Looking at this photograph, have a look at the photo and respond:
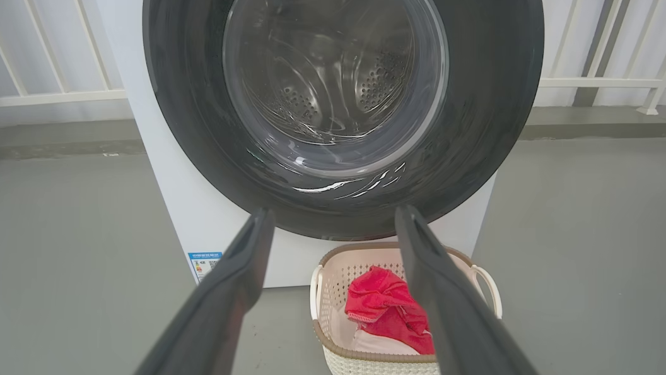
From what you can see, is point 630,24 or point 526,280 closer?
point 526,280

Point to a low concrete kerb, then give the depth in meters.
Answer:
(624, 122), 1.216 meters

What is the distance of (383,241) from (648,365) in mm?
482

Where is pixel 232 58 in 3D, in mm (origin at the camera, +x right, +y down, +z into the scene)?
(-140, -180, 419)

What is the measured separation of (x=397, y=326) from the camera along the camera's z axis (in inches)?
19.03

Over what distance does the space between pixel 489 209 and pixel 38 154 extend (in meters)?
1.70

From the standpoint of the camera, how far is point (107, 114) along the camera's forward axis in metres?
1.32

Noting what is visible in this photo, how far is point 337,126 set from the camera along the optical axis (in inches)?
20.20

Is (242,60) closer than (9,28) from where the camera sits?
Yes

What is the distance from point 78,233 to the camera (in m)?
0.86

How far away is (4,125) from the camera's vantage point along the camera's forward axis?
4.406 ft

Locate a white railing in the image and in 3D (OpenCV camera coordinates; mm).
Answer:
(25, 98), at (-1269, -363, 1204)

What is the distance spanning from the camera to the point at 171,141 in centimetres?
47.4

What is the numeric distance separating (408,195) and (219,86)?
324 mm

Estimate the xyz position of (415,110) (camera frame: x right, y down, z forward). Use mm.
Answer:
(126, -115, 458)

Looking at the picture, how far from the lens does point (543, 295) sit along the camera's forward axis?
2.092ft

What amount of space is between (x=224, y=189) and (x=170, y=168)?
0.10 m

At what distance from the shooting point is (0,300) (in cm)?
67.6

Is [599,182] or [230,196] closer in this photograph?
[230,196]
